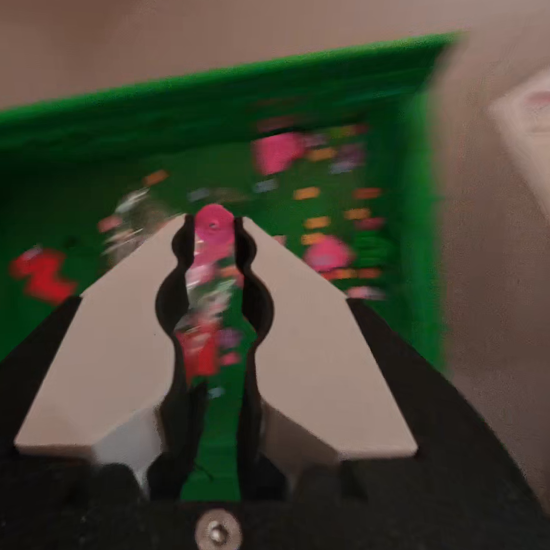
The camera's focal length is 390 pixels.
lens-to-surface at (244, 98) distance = 7 inches
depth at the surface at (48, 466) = 2 inches
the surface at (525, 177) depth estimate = 11 inches
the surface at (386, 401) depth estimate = 3 inches
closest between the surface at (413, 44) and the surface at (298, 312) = the surface at (298, 312)
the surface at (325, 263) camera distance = 11 inches
